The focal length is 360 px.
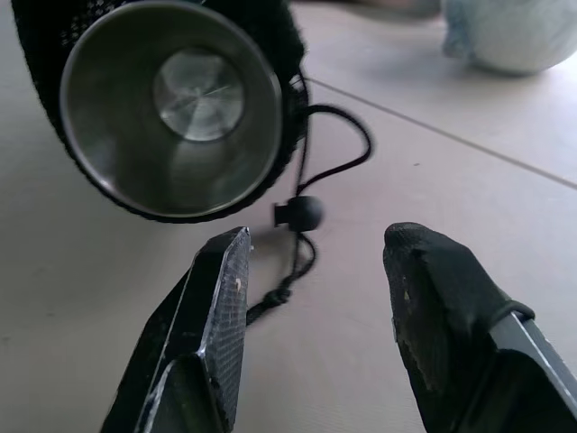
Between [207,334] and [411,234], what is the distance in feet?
0.169

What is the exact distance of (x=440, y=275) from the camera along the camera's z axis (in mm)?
66

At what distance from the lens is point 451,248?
73 mm

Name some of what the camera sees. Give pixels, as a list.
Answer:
- thin braided cord (338, 148)
- metal cup (170, 106)

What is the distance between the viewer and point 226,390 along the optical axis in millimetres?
67

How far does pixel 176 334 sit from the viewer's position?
0.060 m

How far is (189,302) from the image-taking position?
6.6cm

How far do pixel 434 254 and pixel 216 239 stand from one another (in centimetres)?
4.9

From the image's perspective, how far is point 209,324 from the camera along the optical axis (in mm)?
62

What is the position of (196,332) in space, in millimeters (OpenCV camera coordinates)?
(-15, 20, 60)

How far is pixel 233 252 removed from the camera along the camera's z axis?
8.0 centimetres

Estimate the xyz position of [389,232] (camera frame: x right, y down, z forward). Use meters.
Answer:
(0.029, 0.004, 0.094)

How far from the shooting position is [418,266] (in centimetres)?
7.1
